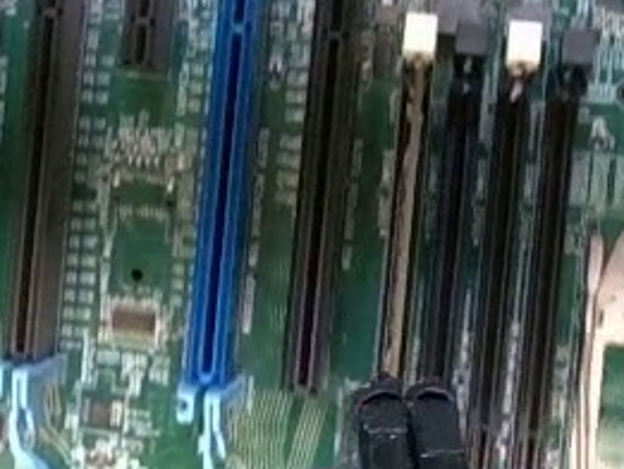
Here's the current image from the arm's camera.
How far off is the surface at [340, 116] from whoever took this picture? I need it in centimeters.
Approx. 19.7 centimetres.
Work out how far the surface at [472, 419] is from the camera's viewpoint. I need it in centimeters.
Approx. 20.2 centimetres.
What's the camera depth reading for the surface at [17, 20]? I need it in centimeters.
Approx. 20.8 centimetres.
Depth estimate for the surface at [147, 336], please. I need it in centimeters.
Approx. 21.1 centimetres.
Quick one: depth of the surface at [56, 381]? I need it in centimeters.
Approx. 21.3 centimetres.
Report the depth value at the surface at [309, 271]. I need it in centimeters.
Approx. 20.1 centimetres.
The surface at [168, 396] — depth? I need it in centimeters.
Approx. 21.2 centimetres.
Estimate the real-world distance between the surface at [472, 419] and the surface at [56, 381]. I need it in centimeters.
Approx. 9.1 centimetres.
